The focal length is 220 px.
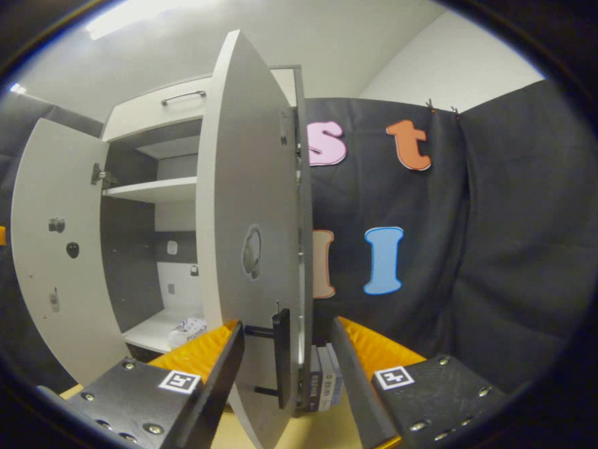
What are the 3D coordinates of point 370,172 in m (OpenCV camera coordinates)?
(0.273, -0.225, 0.766)

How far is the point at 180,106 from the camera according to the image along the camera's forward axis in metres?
0.353

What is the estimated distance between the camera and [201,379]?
0.062 metres

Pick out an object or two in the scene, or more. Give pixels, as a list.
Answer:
- shoes [187, 330]

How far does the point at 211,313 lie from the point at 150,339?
0.495m

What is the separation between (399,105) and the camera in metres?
0.741

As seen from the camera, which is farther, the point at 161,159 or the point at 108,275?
the point at 161,159

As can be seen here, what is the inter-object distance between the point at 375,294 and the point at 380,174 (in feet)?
1.723

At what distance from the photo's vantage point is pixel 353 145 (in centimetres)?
77.8

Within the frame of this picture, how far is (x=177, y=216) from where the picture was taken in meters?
0.638

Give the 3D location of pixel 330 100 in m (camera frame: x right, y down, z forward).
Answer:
(0.149, -0.627, 0.808)

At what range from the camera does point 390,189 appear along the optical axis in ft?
2.475

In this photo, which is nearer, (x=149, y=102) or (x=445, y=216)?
(x=149, y=102)

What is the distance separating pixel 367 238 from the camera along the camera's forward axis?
77.6 cm

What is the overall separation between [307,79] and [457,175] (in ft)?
5.313

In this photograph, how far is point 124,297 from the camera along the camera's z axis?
424 millimetres

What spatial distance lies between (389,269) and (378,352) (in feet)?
2.460

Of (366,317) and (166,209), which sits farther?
(366,317)
